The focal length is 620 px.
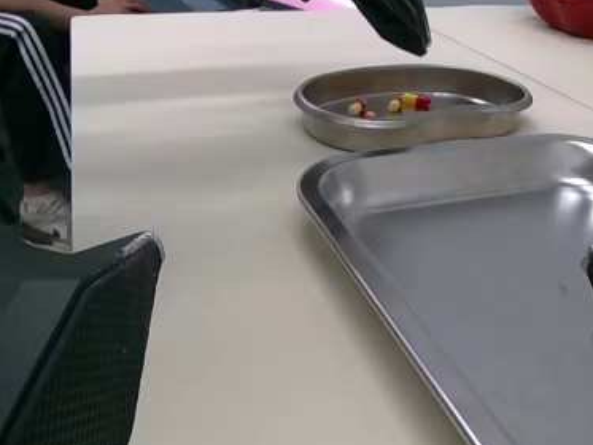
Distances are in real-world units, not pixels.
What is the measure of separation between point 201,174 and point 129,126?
0.092 m

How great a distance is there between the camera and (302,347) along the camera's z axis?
24.6 cm

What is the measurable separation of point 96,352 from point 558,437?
186 mm

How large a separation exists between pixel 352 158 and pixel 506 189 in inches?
3.95

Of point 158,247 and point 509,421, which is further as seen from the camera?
point 509,421

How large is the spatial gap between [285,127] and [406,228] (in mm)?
146

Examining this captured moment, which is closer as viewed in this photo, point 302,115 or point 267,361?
point 267,361

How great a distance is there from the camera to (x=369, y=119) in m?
0.393

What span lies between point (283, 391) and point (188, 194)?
0.163 meters

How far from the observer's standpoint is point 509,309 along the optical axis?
0.272 meters

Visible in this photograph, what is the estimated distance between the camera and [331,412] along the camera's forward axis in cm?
21.7

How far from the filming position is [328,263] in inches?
11.73

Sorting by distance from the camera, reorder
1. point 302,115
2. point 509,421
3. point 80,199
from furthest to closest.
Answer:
point 302,115, point 80,199, point 509,421

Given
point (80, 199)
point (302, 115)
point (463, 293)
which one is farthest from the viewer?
point (302, 115)

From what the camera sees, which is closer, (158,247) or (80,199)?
(158,247)

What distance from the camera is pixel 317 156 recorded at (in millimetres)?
403

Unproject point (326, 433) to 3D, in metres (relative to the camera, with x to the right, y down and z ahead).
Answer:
(0.010, 0.071, 0.209)

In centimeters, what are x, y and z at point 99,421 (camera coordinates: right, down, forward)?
(-2.3, 2.4, 7.5)

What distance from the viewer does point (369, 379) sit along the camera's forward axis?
231 millimetres

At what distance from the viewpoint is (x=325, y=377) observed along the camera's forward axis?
232 millimetres

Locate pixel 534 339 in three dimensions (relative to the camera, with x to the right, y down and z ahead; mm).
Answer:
(99, 49, 254)

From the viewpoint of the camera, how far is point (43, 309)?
7.1 cm

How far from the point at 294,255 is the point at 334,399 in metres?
0.095
